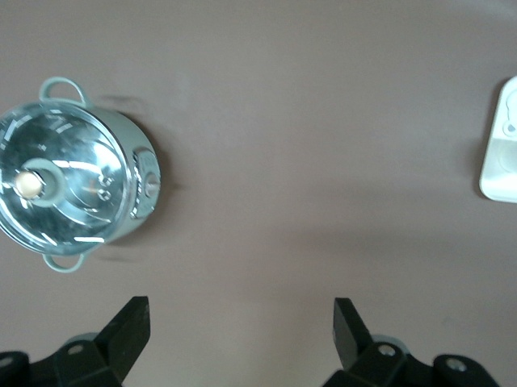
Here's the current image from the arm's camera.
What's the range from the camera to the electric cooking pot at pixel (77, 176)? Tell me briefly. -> Somewhere near 0.535 meters.
